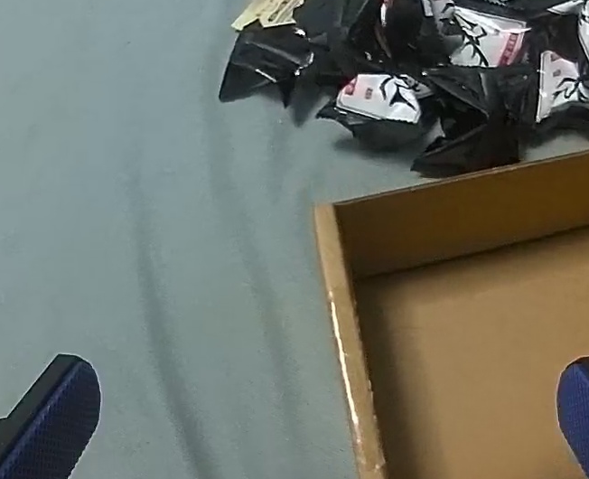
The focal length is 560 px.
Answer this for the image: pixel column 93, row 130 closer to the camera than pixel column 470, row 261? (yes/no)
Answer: No
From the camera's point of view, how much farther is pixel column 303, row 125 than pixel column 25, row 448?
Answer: 22.0 cm
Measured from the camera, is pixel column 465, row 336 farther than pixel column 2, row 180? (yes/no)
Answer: No
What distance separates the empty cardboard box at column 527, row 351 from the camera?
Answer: 22.9 cm
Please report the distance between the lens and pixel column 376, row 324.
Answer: 24.8 cm
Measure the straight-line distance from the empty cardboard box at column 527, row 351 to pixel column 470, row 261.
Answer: 5.0 cm
